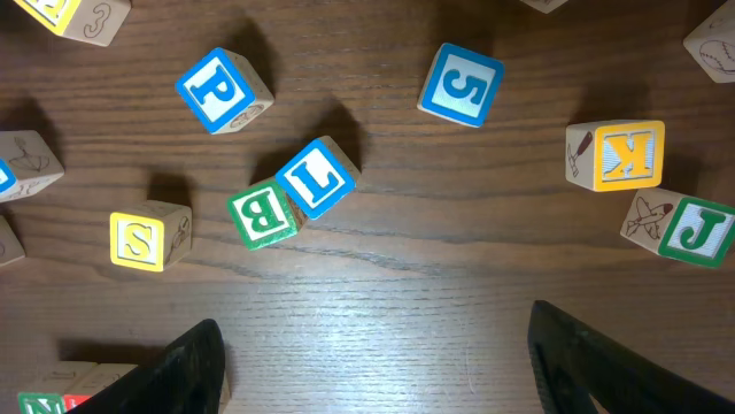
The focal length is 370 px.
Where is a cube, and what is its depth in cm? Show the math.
Position in the image: (465, 74)
Edge pixels: (449, 120), (474, 52)
Size in the image = sqrt((474 - 449)^2 + (120 - 52)^2) = 72 px
True size ≈ 3.1 cm
Depth = focal length * true size / size in the image = 370 * 3.1 / 72 = 15.9 cm
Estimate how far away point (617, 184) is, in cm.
17.2
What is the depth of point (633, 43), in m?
0.185
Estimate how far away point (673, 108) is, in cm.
19.0
